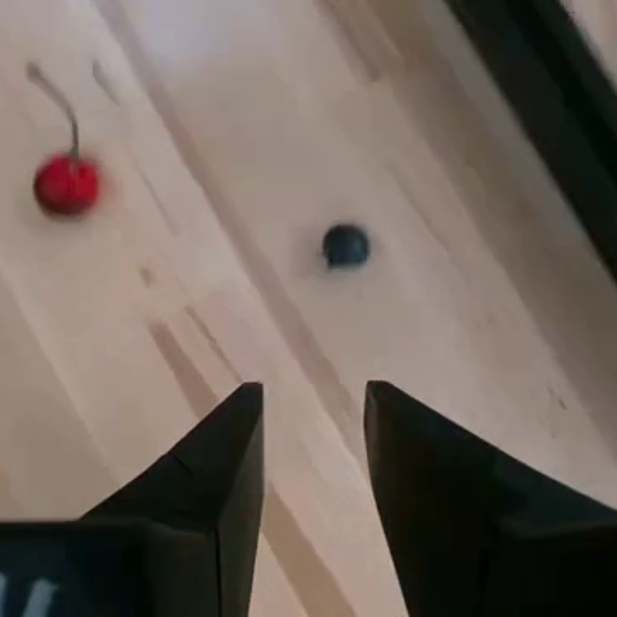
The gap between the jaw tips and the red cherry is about 0.13 m.
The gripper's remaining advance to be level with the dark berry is 0.07 m.
